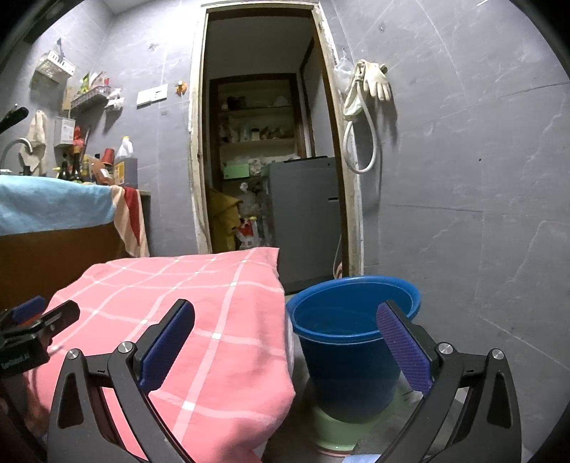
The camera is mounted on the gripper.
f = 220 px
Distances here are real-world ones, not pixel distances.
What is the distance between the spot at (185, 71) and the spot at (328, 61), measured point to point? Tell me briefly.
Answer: About 75.4cm, straight-line.
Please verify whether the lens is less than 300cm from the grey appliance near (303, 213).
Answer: yes
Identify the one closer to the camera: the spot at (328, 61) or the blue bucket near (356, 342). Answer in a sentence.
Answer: It's the blue bucket near (356, 342).
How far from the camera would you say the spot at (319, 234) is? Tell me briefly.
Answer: About 137.4cm from the camera.
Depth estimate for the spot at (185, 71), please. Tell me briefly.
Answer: Approximately 77.5cm.
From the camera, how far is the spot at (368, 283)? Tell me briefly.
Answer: Somewhere near 49.1cm.
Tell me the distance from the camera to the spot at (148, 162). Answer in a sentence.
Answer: The camera is 82.6cm from the spot at (148, 162).
